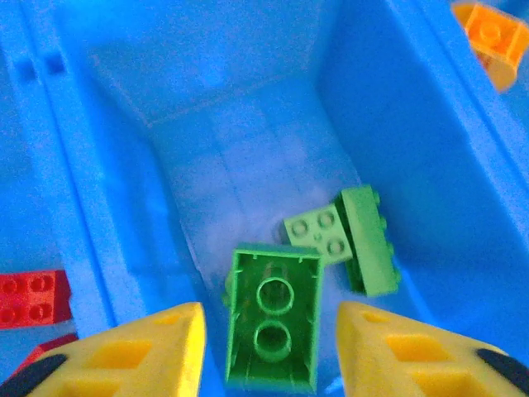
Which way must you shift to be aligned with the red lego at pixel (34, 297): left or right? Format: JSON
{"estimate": "left"}
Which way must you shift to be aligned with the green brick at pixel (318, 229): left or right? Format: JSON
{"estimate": "right"}
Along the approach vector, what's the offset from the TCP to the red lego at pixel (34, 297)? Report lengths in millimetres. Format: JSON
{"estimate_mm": 76}
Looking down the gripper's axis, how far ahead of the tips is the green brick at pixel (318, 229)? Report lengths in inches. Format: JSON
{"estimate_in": 3}
